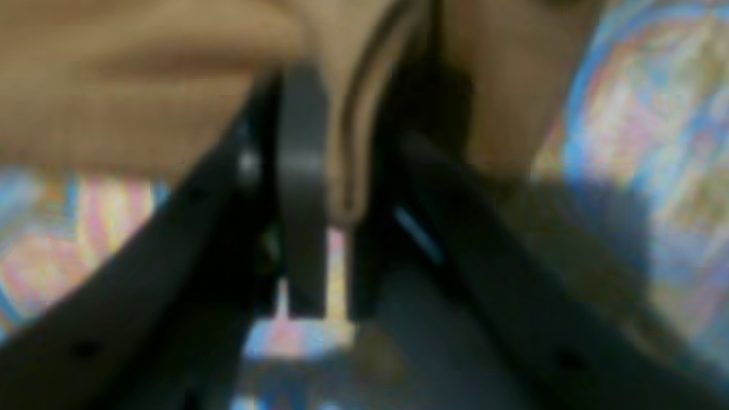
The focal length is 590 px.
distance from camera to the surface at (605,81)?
about 0.18 m

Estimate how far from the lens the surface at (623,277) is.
about 0.19 m

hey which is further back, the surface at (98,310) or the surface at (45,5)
the surface at (45,5)

